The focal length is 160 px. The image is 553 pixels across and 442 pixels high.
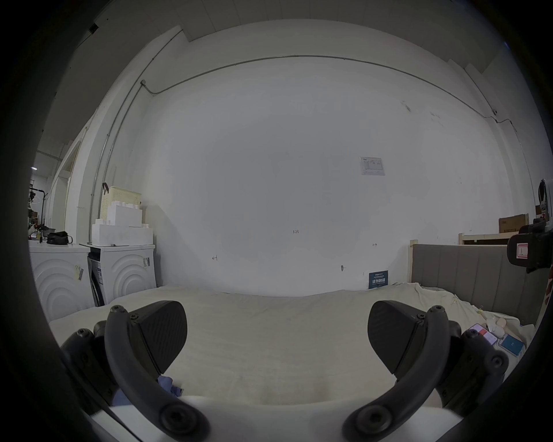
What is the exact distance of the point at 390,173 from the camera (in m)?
1.123

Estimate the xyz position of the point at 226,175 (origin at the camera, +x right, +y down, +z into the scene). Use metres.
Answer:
(-0.414, -0.377, 1.275)

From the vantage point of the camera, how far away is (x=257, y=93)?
4.377ft

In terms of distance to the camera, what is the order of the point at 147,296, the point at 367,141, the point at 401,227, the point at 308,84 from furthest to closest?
the point at 308,84, the point at 367,141, the point at 401,227, the point at 147,296

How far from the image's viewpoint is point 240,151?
128.2cm

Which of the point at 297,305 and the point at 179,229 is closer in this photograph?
the point at 297,305

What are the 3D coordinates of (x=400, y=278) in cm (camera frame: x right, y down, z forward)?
(100.8, 46.6, 103.5)

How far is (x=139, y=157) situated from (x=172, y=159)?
0.697m

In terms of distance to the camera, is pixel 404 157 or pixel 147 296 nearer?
pixel 147 296

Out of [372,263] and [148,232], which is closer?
[372,263]

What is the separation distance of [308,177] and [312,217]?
30.1 centimetres

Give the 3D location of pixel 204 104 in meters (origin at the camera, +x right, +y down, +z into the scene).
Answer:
(-0.817, -1.317, 1.402)

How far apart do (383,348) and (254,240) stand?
116.9 centimetres

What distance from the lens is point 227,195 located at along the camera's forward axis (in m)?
1.257

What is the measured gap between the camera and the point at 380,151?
3.757ft

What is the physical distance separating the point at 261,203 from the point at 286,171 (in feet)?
1.040

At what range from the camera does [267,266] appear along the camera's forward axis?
1168mm

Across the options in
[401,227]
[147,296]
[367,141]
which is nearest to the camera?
[147,296]

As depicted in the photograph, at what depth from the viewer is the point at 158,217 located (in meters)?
1.331

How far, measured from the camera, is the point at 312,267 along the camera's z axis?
113.2cm

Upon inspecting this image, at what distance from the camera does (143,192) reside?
4.573 feet

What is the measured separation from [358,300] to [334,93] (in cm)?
180.7

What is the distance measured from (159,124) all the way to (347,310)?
263.3 centimetres
